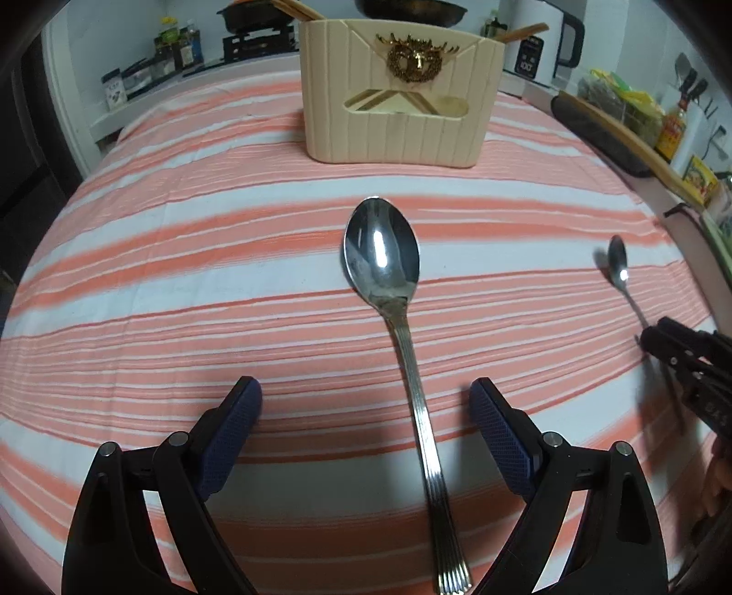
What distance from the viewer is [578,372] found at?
12.2cm

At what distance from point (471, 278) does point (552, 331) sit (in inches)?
2.31

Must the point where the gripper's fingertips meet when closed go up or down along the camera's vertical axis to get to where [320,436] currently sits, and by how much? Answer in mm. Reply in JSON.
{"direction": "down", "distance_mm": 21}

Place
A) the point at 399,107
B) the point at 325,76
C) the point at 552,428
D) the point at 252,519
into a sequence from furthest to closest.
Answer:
the point at 399,107 → the point at 325,76 → the point at 552,428 → the point at 252,519

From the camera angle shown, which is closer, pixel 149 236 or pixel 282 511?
pixel 282 511

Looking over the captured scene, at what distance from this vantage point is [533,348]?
0.130 metres

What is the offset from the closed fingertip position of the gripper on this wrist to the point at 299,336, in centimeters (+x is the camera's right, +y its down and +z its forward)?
(-3.0, -1.9, 0.1)

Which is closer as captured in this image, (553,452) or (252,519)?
(553,452)

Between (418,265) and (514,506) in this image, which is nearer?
(514,506)

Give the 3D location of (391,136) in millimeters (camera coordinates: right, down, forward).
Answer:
(23, -133, 198)

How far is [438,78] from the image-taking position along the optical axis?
0.153 metres

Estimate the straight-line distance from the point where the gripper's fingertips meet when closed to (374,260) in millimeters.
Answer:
57

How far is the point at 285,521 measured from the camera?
0.085 meters

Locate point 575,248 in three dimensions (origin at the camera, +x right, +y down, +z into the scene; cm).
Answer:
(16.9, -4.3, 17.6)

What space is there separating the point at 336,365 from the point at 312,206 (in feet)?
0.369

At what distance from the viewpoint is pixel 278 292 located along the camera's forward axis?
144 mm

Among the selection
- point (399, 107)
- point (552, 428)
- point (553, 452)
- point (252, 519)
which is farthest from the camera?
point (399, 107)

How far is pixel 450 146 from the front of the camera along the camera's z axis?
0.206 m

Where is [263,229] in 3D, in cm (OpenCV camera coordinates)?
(-6.4, -4.7, 17.0)

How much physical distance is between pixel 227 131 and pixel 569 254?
37.3 centimetres

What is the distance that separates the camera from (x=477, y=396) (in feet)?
0.341

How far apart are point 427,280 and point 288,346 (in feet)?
0.266

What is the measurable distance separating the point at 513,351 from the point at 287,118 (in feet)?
1.081

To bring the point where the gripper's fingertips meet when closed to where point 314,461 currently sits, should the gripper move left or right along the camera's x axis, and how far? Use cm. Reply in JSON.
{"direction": "left", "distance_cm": 2.0}

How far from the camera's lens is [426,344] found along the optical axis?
13.1cm

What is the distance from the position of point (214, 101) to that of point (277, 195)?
0.381 meters

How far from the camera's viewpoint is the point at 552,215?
195 mm
